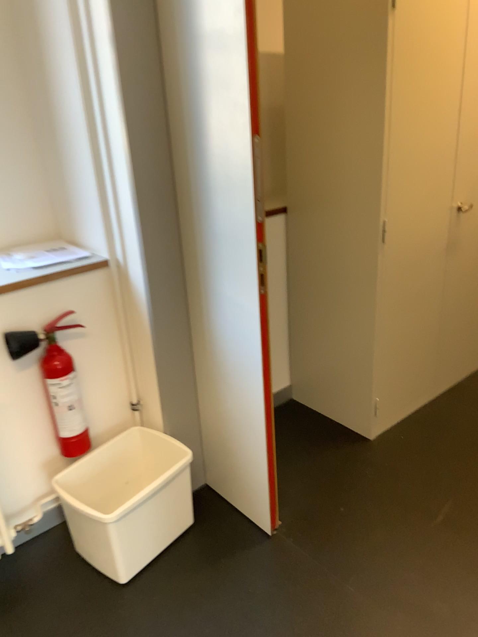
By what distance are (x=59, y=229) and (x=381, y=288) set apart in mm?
1351

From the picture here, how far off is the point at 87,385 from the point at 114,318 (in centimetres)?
27

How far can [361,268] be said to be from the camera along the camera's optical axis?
216 cm

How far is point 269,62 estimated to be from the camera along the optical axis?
2.39 metres

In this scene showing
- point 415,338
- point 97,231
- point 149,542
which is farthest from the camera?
point 415,338

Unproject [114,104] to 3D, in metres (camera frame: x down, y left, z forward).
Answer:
(-0.63, 0.37, 1.60)

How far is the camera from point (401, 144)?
200 centimetres

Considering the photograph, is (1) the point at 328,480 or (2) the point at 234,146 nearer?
(2) the point at 234,146

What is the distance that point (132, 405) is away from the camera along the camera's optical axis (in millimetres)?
2148

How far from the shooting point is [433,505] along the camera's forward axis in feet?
6.53

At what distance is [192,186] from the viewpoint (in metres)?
1.67

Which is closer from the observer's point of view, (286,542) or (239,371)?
(239,371)

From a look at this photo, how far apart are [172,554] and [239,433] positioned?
1.59ft

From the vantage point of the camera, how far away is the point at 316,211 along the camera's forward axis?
2.25 metres

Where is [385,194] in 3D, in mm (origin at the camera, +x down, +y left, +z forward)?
(-451, -568, 2037)

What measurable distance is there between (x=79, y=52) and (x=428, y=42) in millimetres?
1247

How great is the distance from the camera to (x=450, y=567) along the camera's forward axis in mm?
1735

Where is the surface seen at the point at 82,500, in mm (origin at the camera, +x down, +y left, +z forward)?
(613, 506, 1724)

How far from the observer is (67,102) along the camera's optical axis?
5.94ft

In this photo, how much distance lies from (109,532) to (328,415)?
122 cm

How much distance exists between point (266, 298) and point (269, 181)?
580 mm

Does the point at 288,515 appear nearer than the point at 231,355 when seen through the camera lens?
No

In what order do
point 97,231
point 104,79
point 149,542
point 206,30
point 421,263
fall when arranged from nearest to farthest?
point 206,30
point 104,79
point 149,542
point 97,231
point 421,263
